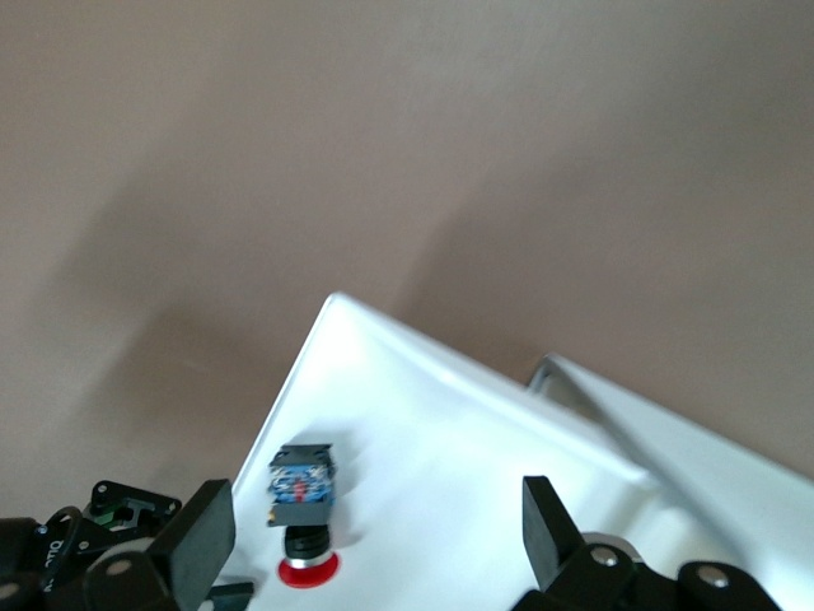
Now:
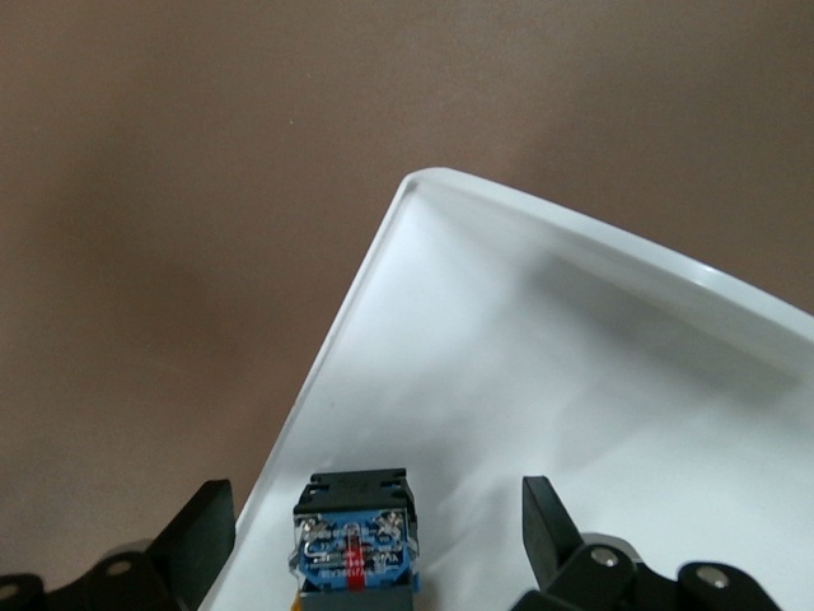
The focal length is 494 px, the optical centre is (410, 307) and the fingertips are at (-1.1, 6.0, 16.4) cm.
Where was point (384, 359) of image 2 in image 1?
[324, 385]
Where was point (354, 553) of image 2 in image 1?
[298, 485]
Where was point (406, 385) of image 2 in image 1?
[336, 399]
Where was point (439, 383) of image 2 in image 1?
[351, 401]
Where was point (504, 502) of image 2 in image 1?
[387, 462]
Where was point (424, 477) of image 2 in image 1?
[340, 449]
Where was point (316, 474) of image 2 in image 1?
[283, 445]
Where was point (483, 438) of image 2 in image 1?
[375, 431]
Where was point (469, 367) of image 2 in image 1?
[368, 395]
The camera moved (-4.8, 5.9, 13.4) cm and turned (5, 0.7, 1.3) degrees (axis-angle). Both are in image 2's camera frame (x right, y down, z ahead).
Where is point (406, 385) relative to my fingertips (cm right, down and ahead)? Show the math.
In image 1: (336, 399)
Lens distortion: small
With the camera's turn undone = (336, 399) rotated by (-5, -0.7, -1.3) degrees = (331, 446)
Parallax in x = 331 - 406 = -75 px
Pixels from centre = 331 - 410 = -79 px
Depth = (focal length * move right - pixels from centre * move ahead) / parallax = (494 * (-4.8) - (-79) * 13.4) / (-75) = (-2371.2 - (-1058.6)) / (-75) = -1312.6 / (-75) = 17.5 cm
Right of the camera = (x - centre x) * depth / focal length = (406 - 410) * 17.5 / 494 = -0.1 cm
Down from the camera = (y - centre y) * depth / focal length = (385 - 307) * 17.5 / 494 = 2.8 cm
Offset = (right, down, depth) - fingertips = (-0.1, 2.8, 17.5) - (-1.1, 6.0, 16.4) = (1.0, -3.2, 1.1) cm
Is that point where the fingertips would close? no
